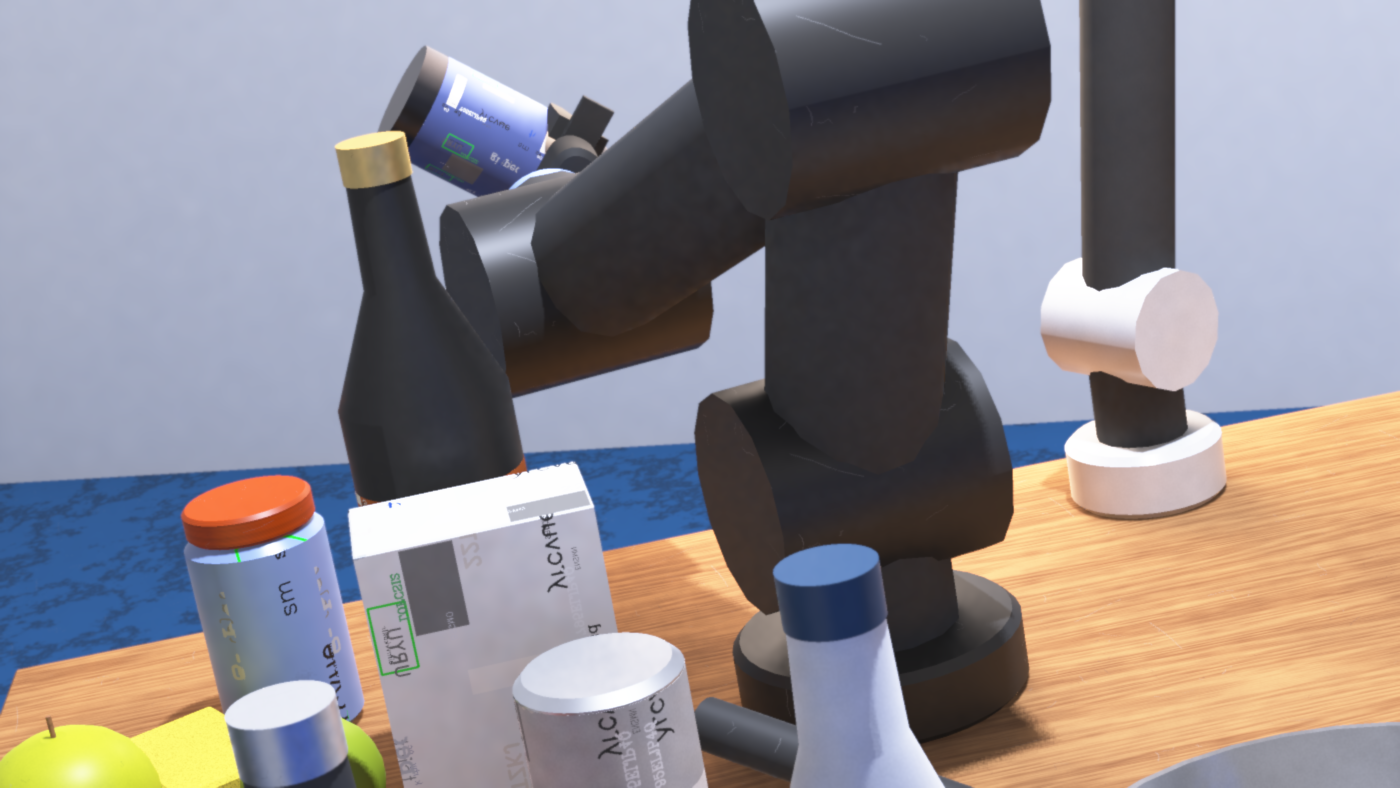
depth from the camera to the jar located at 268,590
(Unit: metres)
Estimated at 1.187 m.
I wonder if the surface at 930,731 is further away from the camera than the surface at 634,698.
Yes
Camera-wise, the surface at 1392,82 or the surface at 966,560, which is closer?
The surface at 966,560 is nearer.
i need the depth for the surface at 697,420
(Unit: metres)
The camera is 1.146 m from the surface at 697,420.
